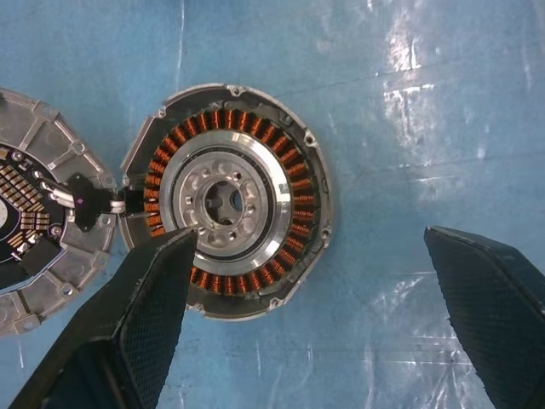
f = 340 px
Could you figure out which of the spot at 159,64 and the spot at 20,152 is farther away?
The spot at 159,64.
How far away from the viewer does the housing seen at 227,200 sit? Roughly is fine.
Approximately 156 mm.
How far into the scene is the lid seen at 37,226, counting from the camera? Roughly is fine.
Approximately 134 mm.
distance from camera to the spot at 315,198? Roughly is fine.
Approximately 129 mm.
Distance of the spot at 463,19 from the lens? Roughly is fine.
Approximately 127 mm.
